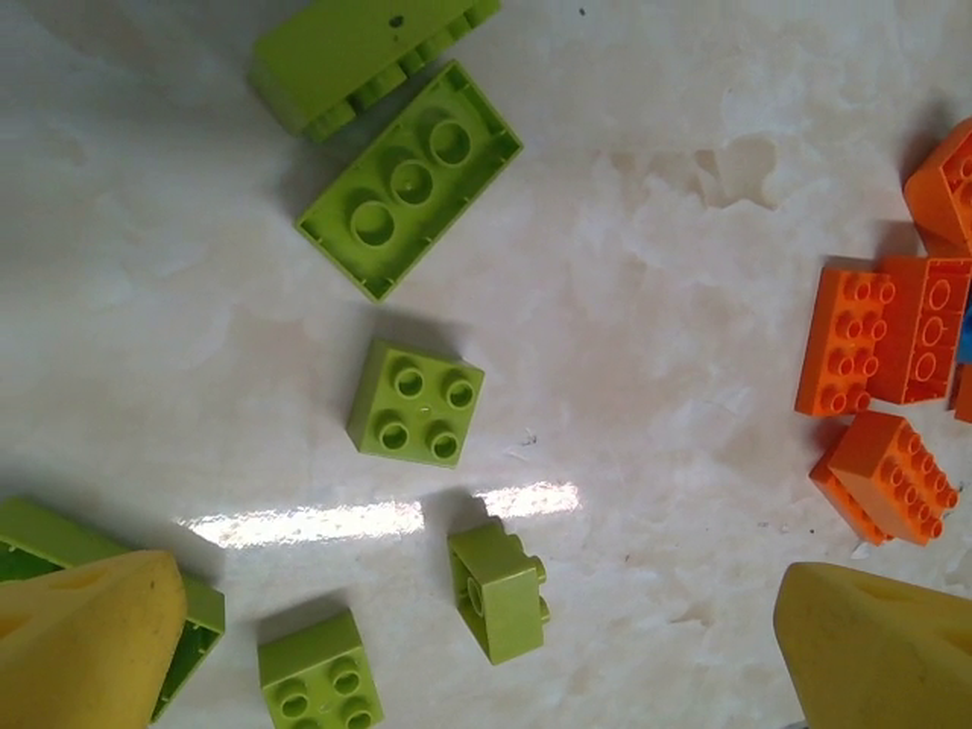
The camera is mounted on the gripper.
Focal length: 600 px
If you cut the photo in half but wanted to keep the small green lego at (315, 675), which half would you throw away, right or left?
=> right
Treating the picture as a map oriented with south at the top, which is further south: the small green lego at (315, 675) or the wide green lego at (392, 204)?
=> the wide green lego
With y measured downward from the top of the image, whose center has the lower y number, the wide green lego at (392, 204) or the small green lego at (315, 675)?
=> the wide green lego
